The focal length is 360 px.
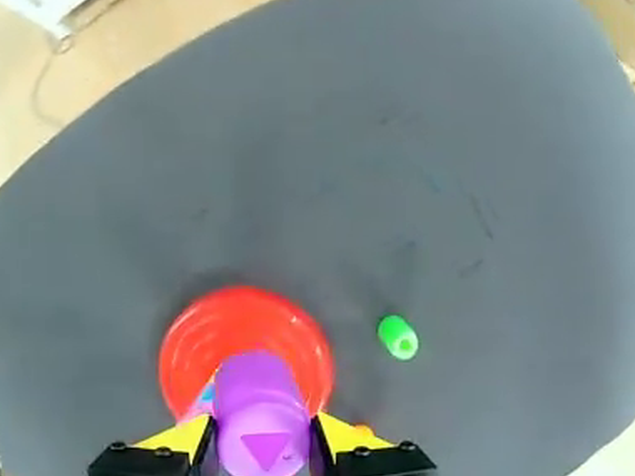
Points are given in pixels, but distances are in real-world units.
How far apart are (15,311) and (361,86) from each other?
1.621 ft

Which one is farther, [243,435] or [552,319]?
[552,319]

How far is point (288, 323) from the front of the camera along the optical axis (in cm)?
30.5

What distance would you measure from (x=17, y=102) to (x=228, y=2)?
1.03 m

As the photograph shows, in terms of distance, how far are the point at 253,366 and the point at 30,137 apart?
5.180 ft

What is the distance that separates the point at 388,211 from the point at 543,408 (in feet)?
0.97

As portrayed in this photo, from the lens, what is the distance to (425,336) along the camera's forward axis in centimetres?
32.3

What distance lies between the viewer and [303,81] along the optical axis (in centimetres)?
32.8

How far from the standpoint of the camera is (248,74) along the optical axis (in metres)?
0.33

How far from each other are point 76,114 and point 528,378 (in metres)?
1.53

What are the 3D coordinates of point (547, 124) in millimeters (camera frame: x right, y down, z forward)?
(260, -137, 324)

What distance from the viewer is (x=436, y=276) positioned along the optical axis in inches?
12.74

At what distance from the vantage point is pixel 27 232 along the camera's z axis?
33.0cm

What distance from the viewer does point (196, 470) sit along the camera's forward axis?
6.9cm

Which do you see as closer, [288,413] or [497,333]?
[288,413]

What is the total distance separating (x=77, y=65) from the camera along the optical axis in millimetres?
1081

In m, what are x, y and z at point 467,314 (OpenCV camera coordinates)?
(0.149, 0.071, 0.322)

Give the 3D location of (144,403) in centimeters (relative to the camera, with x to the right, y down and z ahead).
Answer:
(-19.0, 18.0, 32.5)

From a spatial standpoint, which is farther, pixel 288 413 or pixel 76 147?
pixel 76 147

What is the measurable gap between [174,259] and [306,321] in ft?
0.47

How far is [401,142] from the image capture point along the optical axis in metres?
0.33
